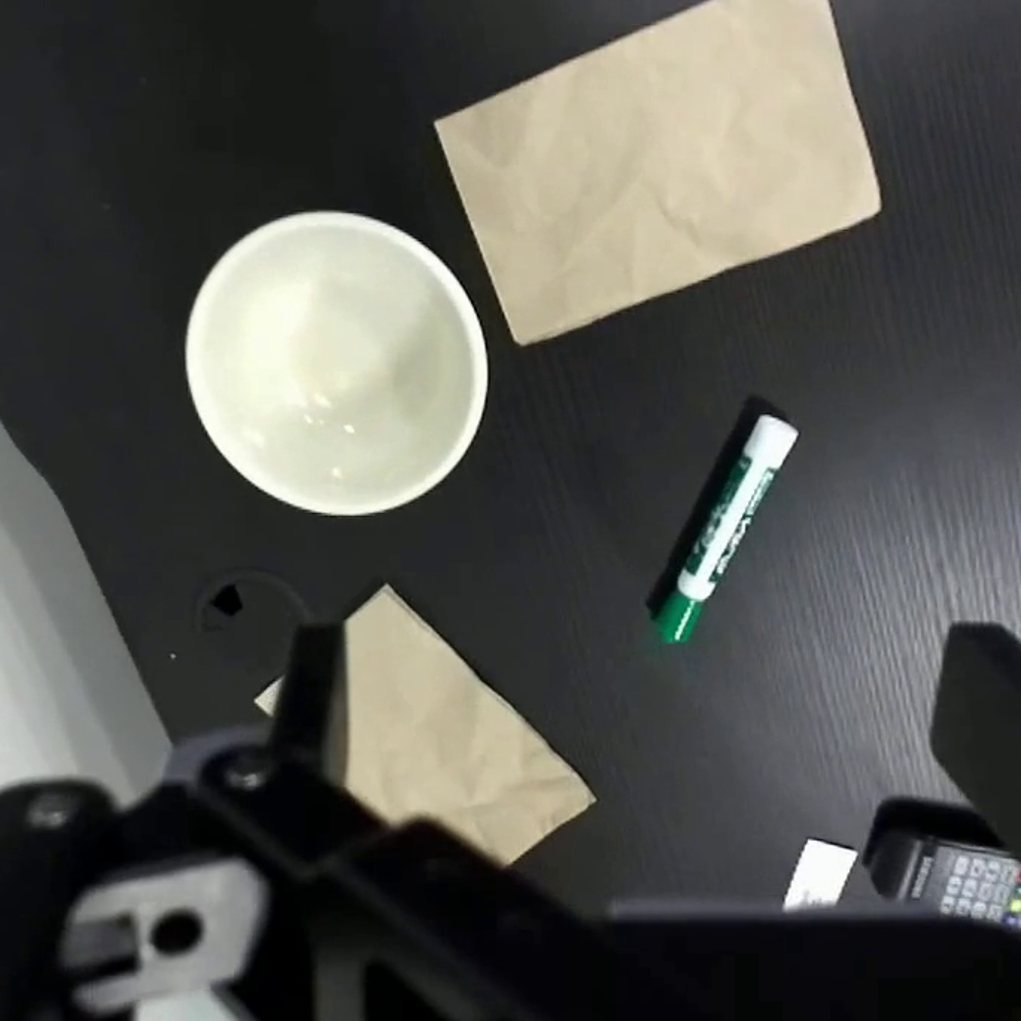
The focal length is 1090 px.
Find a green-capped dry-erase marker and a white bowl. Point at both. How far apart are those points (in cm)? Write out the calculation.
Green-capped dry-erase marker: at (729, 529), depth ≈ 51.2 cm
White bowl: at (334, 362), depth ≈ 50.5 cm
Offset across the image ≈ 20.0 cm
Depth offset = 51.2 - 50.5 = 0.7 cm
Total distance = √(offset across the image² + depth offset²) = √(20.0² + 0.7²) = 20.0 cm
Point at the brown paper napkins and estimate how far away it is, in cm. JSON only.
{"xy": [665, 164], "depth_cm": 46.6}
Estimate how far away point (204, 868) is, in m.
0.111
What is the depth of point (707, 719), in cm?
56.2
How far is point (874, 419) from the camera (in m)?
0.493
